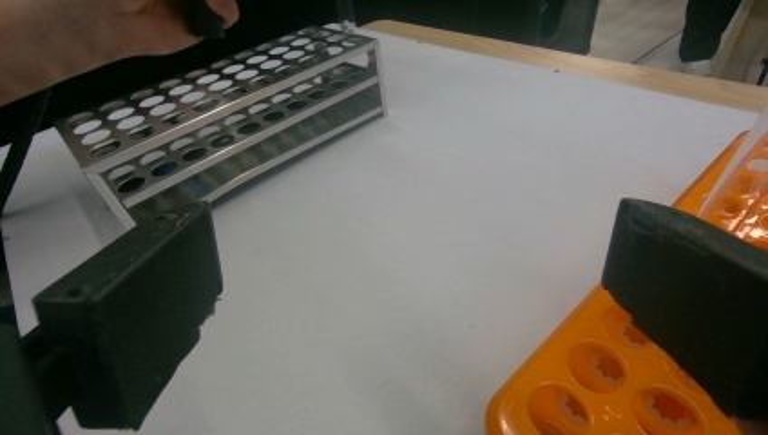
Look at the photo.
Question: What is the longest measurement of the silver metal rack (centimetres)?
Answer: around 23.9 centimetres

